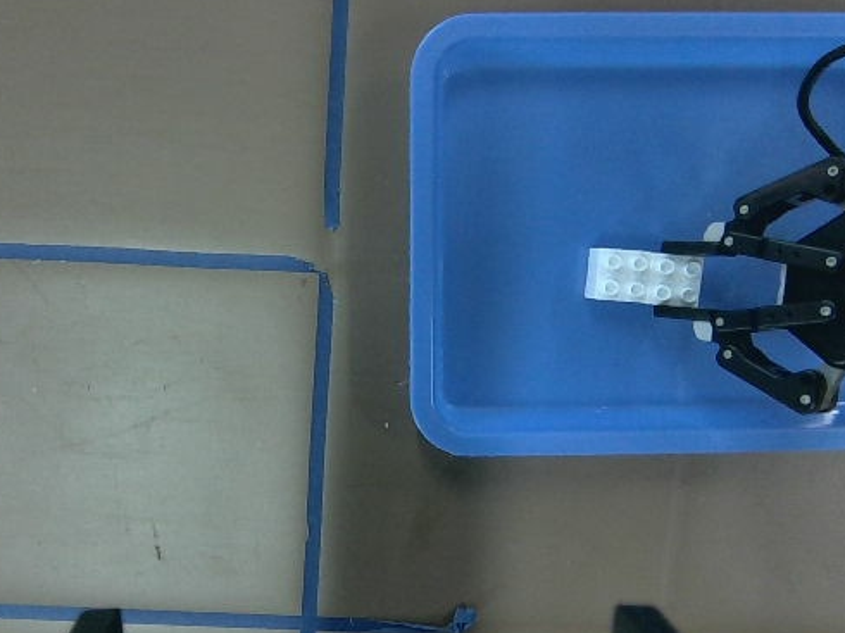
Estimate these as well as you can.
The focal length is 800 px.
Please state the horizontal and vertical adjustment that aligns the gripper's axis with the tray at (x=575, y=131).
15.3 cm to the right and 14.2 cm up
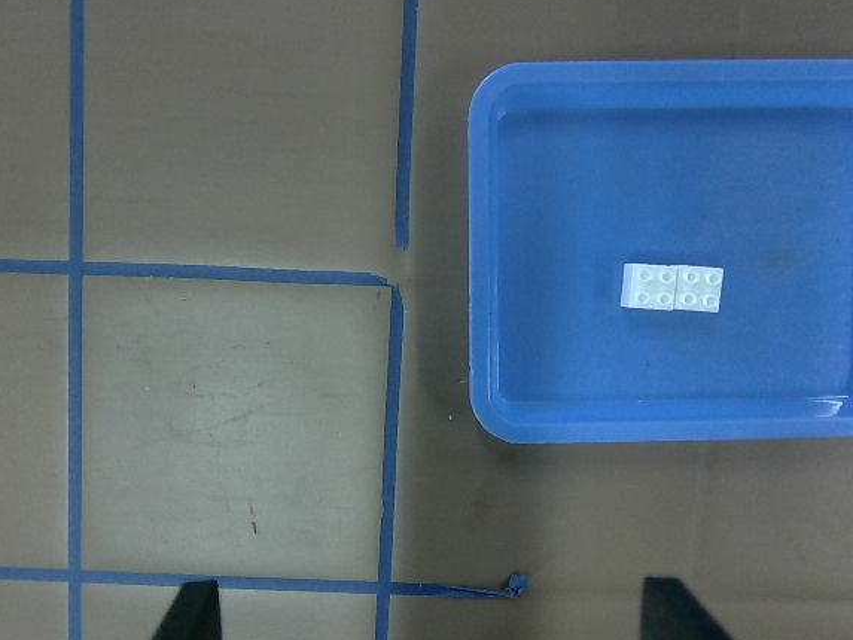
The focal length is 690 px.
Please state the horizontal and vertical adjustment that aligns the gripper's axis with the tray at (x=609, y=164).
15.4 cm to the right and 14.6 cm up
